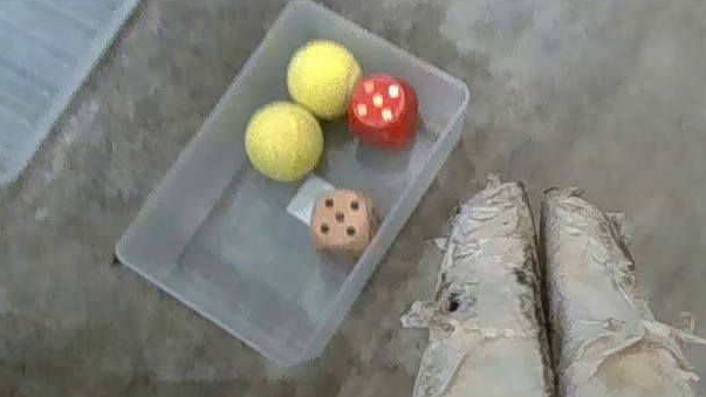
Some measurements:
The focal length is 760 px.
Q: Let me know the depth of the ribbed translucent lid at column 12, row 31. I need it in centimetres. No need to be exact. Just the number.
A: 74
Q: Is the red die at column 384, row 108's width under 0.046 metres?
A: no
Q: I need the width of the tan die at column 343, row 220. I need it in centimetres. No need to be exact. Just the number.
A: 5
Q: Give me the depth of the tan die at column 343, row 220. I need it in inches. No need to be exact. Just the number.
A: 24
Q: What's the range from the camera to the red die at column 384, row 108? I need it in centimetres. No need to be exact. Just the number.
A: 64
